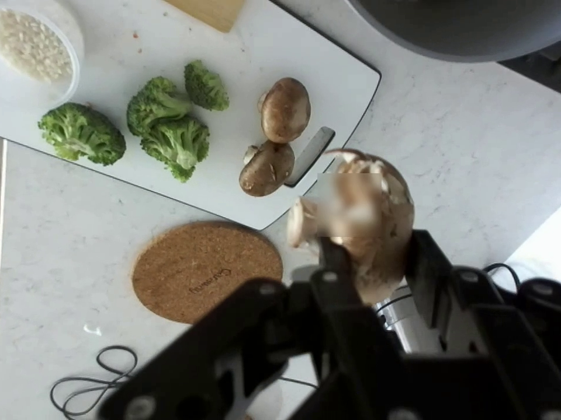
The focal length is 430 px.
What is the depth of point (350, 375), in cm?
8.1
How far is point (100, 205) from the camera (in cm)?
43.5
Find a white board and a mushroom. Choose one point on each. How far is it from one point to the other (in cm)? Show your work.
White board: pixel (272, 48), depth ≈ 35.6 cm
Mushroom: pixel (284, 107), depth ≈ 34.6 cm
Gap across the image ≈ 5.2 cm
Depth gap = 35.6 − 34.6 = 1.0 cm
Straight-line distance = √(gap across the image² + depth gap²) = √(5.2² + 1.0²) = 5.3 cm
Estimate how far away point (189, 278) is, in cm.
51.3
